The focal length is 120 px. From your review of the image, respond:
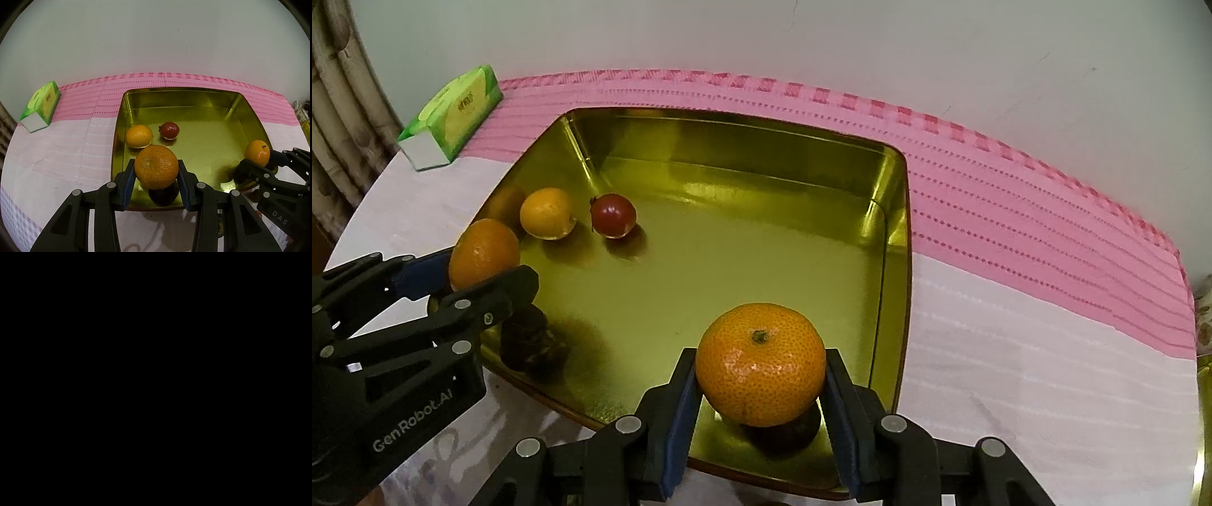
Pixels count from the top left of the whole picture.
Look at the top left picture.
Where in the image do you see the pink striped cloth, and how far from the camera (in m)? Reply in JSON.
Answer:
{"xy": [193, 79], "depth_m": 0.289}

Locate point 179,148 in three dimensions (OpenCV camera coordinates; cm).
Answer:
(3.7, 2.8, 18.4)

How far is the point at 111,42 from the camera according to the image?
0.225 m

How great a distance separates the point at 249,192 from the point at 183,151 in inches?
5.53

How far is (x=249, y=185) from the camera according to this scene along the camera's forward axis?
13.9cm

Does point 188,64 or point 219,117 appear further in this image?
point 188,64

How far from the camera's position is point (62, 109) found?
241mm

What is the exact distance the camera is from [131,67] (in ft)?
0.944

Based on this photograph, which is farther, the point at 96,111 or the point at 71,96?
the point at 71,96

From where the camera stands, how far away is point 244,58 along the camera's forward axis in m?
0.234

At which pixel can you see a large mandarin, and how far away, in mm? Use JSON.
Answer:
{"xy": [156, 166], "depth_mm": 93}

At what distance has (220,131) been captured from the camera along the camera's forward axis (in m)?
0.201

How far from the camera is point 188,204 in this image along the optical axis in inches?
2.56

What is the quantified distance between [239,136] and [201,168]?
0.112m

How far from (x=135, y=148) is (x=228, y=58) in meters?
0.342

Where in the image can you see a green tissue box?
[40, 105]

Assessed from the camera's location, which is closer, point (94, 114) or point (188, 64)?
point (94, 114)

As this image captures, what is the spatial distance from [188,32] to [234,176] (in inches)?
12.63

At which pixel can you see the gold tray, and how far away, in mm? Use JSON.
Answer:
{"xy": [193, 91], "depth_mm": 200}

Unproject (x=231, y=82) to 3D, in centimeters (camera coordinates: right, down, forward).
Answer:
(23.4, -15.0, 29.3)

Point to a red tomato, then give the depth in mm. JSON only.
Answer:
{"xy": [169, 130], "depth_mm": 176}

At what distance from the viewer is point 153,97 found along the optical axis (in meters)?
0.206
